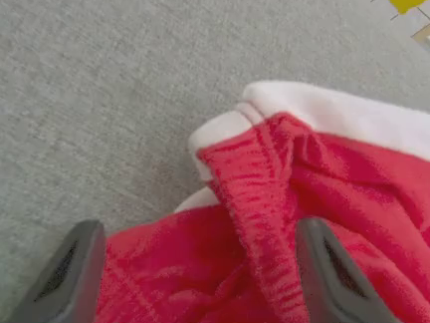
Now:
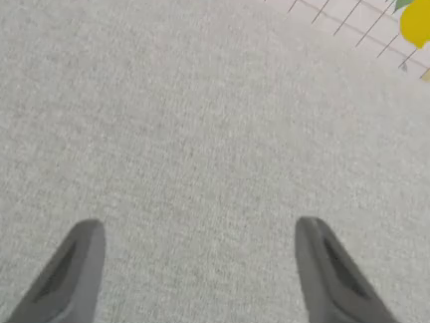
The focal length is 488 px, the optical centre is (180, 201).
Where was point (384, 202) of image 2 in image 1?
hidden
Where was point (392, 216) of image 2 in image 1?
hidden
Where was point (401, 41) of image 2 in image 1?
[384, 1]
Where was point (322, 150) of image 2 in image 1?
hidden
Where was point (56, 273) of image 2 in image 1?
on the gripper
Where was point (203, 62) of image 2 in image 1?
out of view
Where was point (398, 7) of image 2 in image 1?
out of view
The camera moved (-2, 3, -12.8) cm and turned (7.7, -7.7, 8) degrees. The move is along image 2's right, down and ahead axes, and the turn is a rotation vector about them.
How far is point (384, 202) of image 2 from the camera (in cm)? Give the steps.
Same point in image 1: hidden, so can't triangulate
Depth ≈ 28.6 cm
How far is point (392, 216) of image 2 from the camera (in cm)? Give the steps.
Same point in image 1: hidden, so can't triangulate
Depth ≈ 28.1 cm
